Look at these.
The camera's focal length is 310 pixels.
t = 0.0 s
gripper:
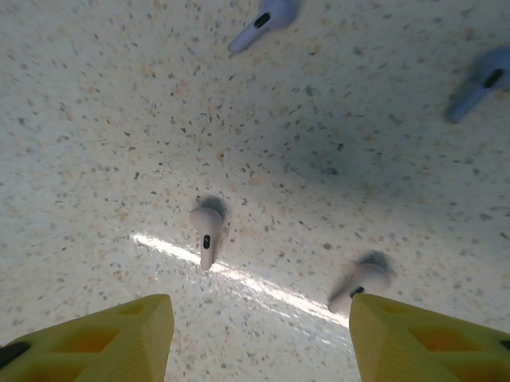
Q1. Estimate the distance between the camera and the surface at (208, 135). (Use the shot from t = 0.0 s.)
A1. It's 15.3 centimetres away.

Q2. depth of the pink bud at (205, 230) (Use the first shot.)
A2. The pink bud at (205, 230) sits about 14.8 centimetres away.

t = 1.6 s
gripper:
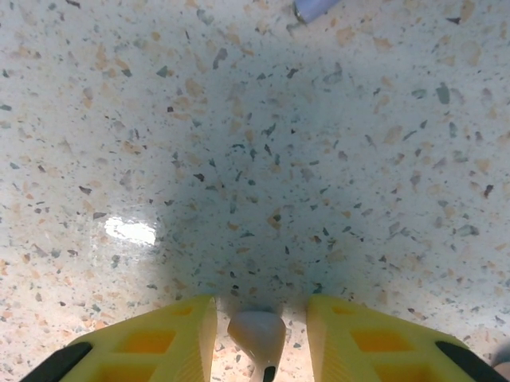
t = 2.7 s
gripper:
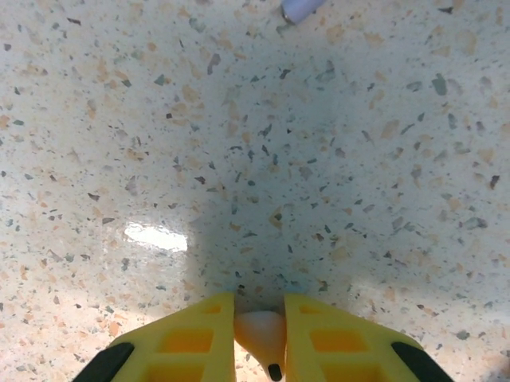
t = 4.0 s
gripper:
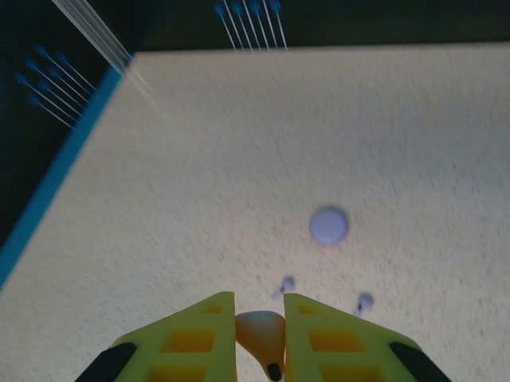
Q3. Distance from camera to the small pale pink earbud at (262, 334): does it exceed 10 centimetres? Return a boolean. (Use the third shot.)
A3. false

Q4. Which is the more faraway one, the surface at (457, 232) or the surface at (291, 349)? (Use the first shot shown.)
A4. The surface at (291, 349), by depth.

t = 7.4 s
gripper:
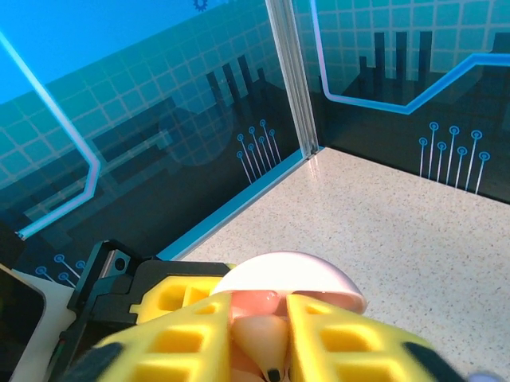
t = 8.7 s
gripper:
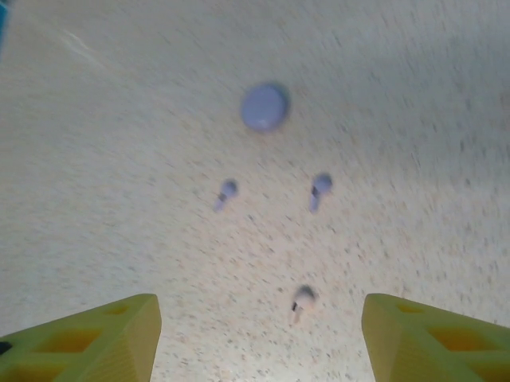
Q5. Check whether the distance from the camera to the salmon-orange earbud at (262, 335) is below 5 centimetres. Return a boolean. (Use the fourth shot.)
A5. false

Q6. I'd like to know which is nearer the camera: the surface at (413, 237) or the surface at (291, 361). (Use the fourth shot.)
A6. Pretty sure it's the surface at (291, 361).

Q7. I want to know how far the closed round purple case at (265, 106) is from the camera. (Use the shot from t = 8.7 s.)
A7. Depth: 30.9 centimetres.

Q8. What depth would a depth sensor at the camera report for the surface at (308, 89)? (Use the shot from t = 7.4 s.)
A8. That's 79.8 centimetres.

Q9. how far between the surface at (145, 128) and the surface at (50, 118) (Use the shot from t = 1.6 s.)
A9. The distance is about 2.4 centimetres.

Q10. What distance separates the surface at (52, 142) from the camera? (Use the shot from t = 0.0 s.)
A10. The camera is 16.8 centimetres from the surface at (52, 142).

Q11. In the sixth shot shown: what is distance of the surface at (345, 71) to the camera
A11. Depth: 30.7 centimetres.

